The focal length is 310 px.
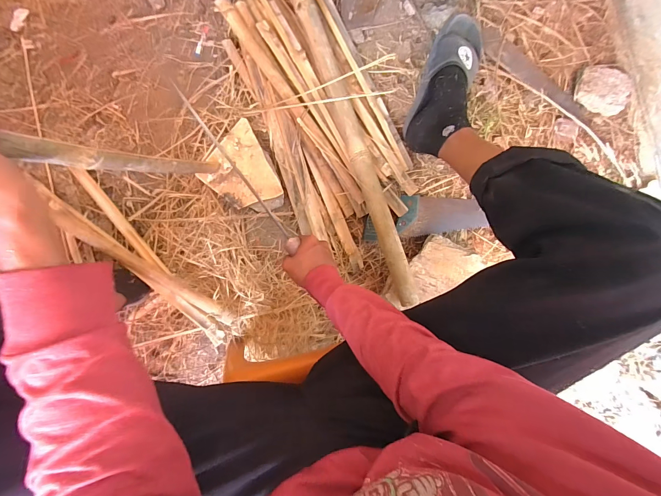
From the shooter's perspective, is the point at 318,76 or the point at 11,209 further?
the point at 318,76

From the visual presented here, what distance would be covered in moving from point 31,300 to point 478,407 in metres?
0.359

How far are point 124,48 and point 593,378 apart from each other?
1296mm

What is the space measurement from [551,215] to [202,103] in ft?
2.152

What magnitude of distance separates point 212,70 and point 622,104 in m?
0.884

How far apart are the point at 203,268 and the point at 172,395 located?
0.980ft

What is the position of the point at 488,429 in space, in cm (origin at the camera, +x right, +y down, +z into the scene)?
(13.0, 14.9, 25.5)

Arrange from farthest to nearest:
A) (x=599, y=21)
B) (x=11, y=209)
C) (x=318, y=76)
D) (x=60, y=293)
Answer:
(x=599, y=21) > (x=318, y=76) > (x=60, y=293) > (x=11, y=209)

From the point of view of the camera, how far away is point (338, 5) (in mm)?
649

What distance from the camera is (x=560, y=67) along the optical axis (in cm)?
68.7

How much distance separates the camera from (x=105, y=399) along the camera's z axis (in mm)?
234

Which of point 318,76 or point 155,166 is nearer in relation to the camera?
point 155,166

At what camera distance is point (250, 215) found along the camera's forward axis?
0.659 m

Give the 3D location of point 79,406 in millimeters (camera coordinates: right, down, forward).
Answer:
(-181, 115, 224)

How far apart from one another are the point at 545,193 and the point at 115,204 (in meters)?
0.765

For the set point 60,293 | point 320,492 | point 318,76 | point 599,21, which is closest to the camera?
point 60,293

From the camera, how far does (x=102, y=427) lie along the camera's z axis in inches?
9.08

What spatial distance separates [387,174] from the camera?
63.2 cm

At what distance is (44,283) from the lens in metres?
0.216

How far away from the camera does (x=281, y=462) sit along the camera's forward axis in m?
0.338

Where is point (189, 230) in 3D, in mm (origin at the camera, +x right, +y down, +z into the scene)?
(-299, -37, 657)

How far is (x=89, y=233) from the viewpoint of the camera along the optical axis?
63.6cm

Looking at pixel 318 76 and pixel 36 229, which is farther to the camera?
pixel 318 76
